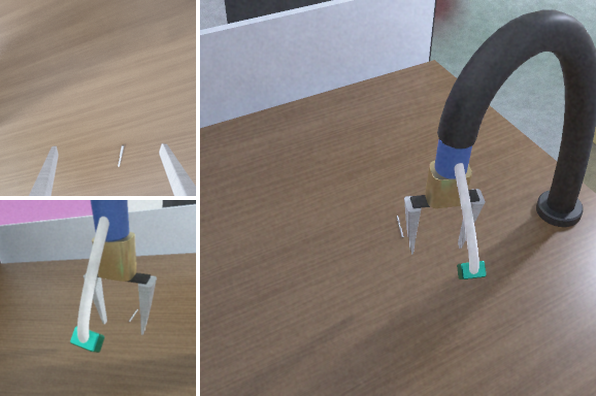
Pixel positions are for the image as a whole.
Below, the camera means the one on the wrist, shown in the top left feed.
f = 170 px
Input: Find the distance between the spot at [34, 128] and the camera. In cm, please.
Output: 23.0 cm
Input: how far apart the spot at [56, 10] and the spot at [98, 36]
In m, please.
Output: 0.040 m
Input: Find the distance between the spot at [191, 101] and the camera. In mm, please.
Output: 207 mm
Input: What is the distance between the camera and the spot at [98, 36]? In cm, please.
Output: 15.4 cm
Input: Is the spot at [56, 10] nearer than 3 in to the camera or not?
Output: nope
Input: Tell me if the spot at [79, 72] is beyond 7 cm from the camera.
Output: yep
